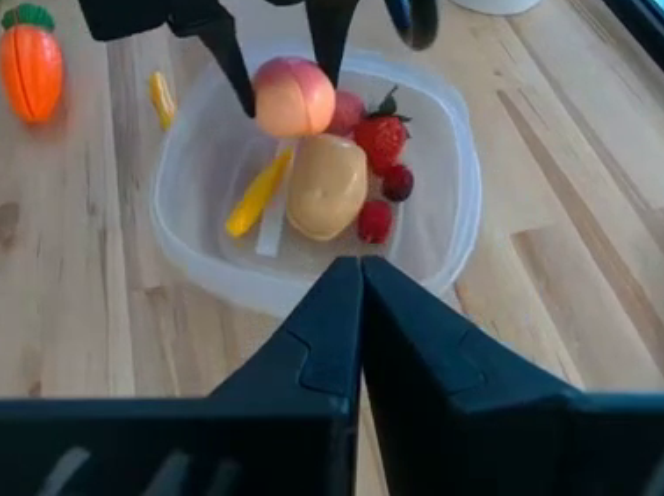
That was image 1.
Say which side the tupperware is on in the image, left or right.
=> Left.
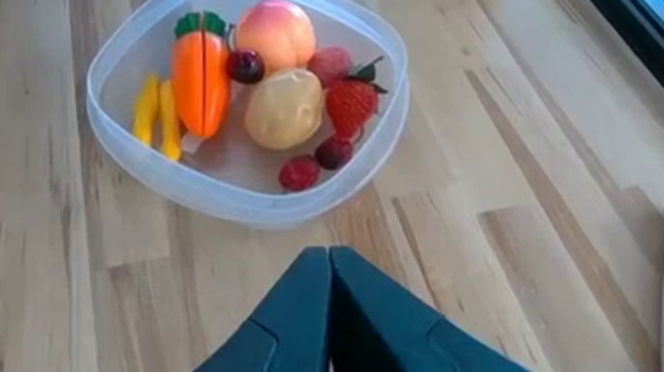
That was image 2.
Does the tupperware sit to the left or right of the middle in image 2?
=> Left.
